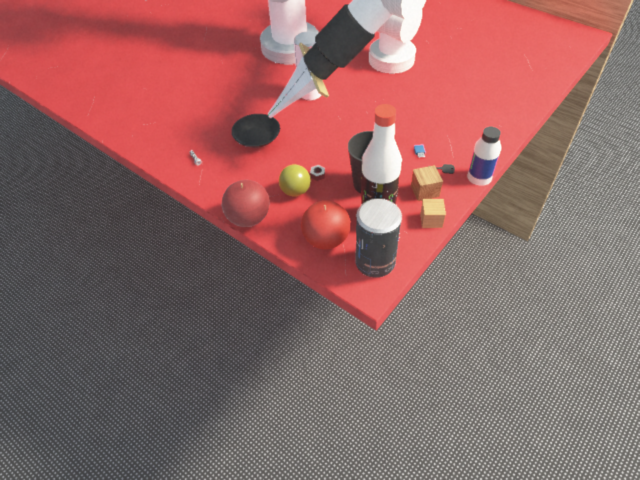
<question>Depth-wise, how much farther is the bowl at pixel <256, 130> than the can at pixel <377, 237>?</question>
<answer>The additional distance from the camera to the bowl at pixel <256, 130>, beyond the can at pixel <377, 237>, is 0.31 m.</answer>
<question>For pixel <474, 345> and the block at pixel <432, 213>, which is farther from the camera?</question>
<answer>Of pixel <474, 345> and the block at pixel <432, 213>, the camera is farther from pixel <474, 345>.</answer>
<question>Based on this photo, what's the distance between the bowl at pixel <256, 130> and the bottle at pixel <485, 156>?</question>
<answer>The straight-line distance between the bowl at pixel <256, 130> and the bottle at pixel <485, 156> is 0.45 m.</answer>
